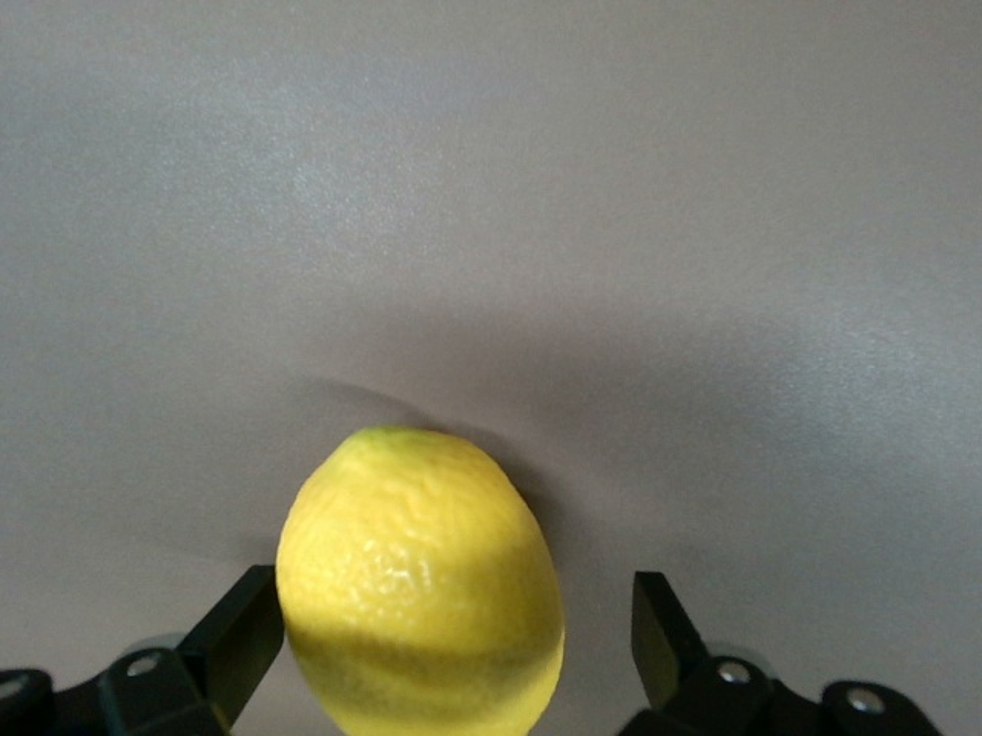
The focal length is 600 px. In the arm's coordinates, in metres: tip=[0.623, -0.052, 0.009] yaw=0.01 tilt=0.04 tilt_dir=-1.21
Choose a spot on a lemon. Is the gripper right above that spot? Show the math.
Lemon: pixel (419, 580)
Spot straight below the gripper: (458, 599)
Error right in the picture ≈ -0.006 m
Error up in the picture ≈ 0.025 m
Picture right, in the arm's axes = (cos(yaw), sin(yaw)) = (cos(0.01), sin(0.01)) = (1.000, 0.010)
Picture up, in the arm's axes = (-sin(yaw), cos(yaw)) = (-0.010, 1.000)
Move = error right × picture right + error up × picture up = -0.006 × (1.000, 0.010) + 0.025 × (-0.010, 1.000) = (-0.006, 0.025) m
Goal = tip + move = (0.623, -0.052) + (-0.006, 0.025) = (0.617, -0.027) m
Length of the move = √((-0.006)² + 0.025²) = 0.026 m
Lined up (within 0.02 m)? 0.026 ≥ 0.02, so no
